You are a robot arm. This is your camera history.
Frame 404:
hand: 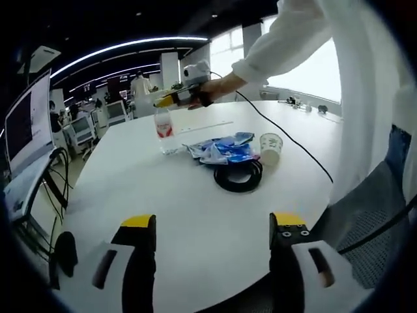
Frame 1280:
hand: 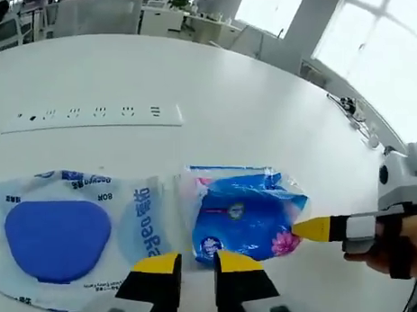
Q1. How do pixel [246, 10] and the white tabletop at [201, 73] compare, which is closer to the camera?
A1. the white tabletop at [201, 73]

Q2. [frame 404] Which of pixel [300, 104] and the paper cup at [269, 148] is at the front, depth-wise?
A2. the paper cup at [269, 148]

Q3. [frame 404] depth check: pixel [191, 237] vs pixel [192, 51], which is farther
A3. pixel [192, 51]

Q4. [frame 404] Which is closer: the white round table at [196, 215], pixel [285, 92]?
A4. the white round table at [196, 215]

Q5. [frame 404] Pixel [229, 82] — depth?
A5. 0.366 m

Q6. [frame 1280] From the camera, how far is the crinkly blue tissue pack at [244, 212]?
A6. 0.179 m

